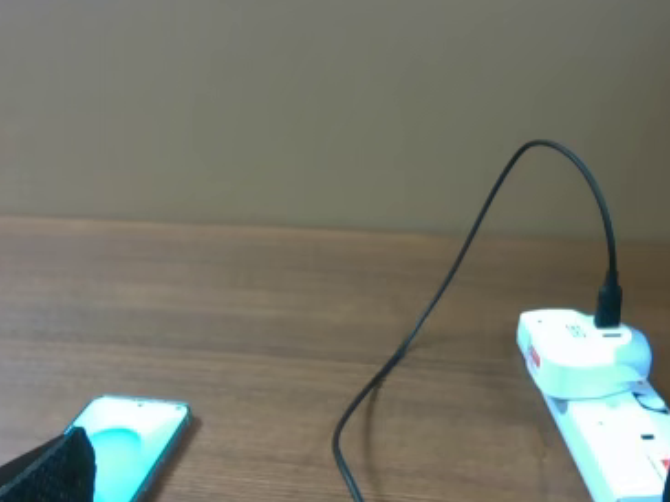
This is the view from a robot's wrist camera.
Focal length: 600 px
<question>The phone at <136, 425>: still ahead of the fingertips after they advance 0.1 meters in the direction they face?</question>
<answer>Yes.</answer>
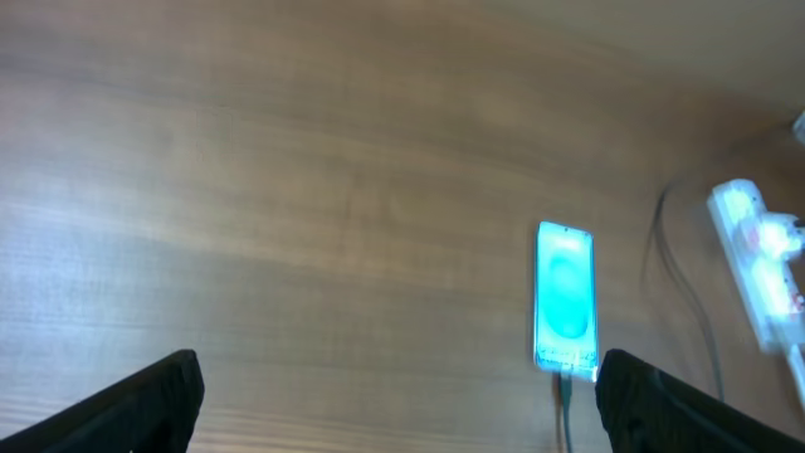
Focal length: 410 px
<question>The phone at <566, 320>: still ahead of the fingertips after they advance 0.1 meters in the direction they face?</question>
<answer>Yes.</answer>
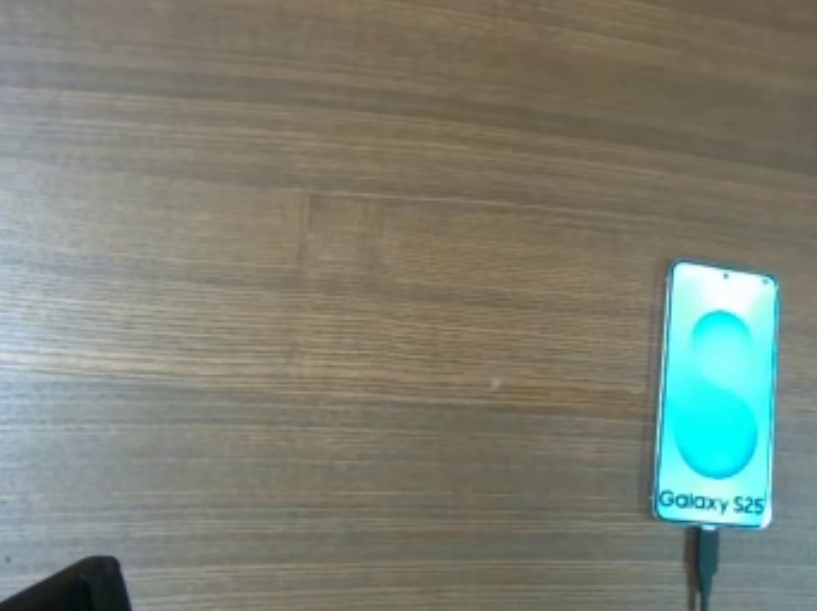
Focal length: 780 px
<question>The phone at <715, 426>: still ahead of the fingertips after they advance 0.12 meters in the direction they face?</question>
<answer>Yes.</answer>
